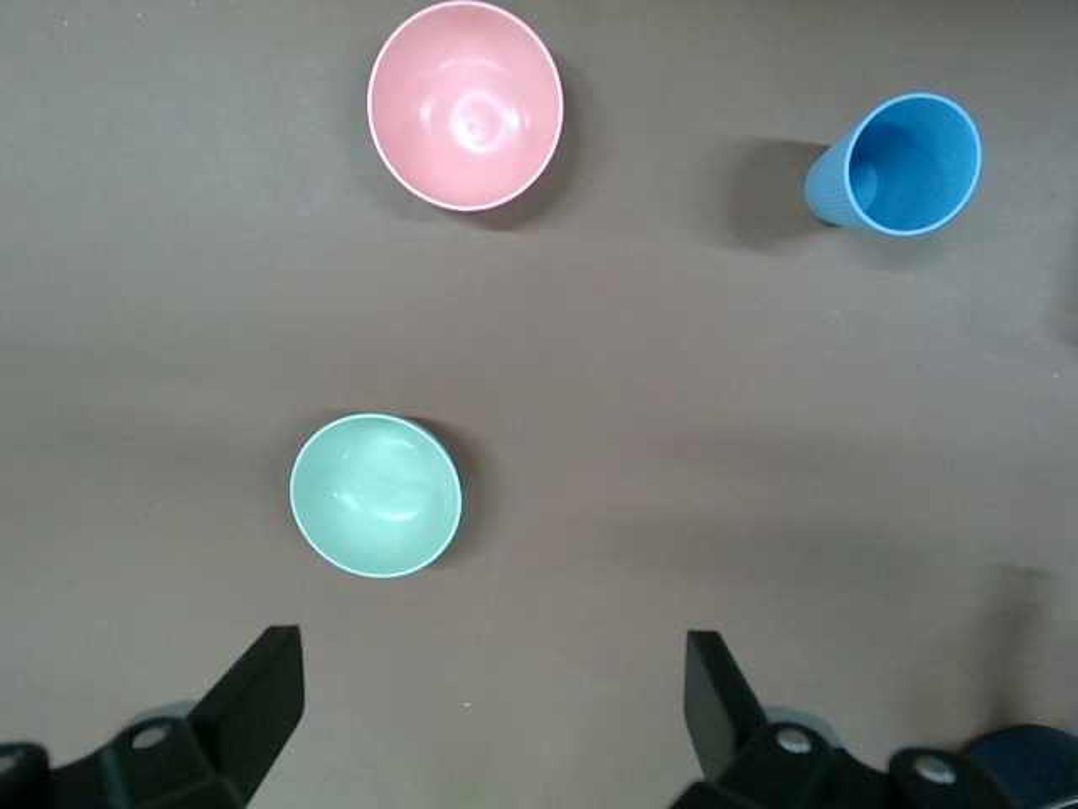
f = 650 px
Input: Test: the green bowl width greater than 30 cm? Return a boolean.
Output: false
